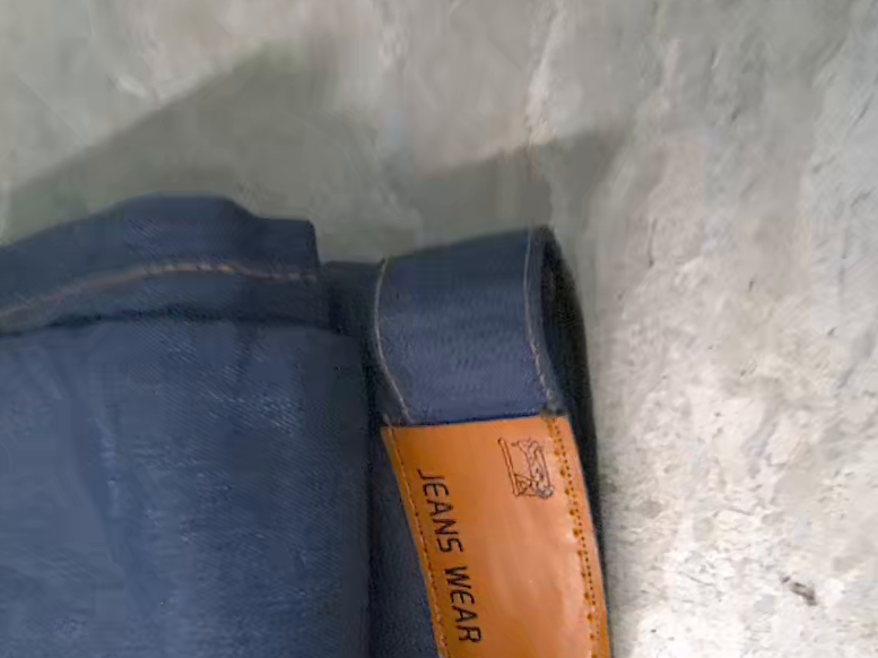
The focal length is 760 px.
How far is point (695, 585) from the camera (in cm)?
19.8
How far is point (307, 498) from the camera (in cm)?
18.5
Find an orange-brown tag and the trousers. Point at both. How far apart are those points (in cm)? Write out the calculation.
Orange-brown tag: pixel (494, 495), depth ≈ 19.7 cm
Trousers: pixel (72, 613), depth ≈ 24.6 cm
Difference in the image plane ≈ 13.7 cm
Depth difference = 24.6 - 19.7 = 4.9 cm
Distance = √(difference in the image plane² + depth difference²) = √(13.7² + 4.9²) = 14.5 cm
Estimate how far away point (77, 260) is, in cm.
20.7
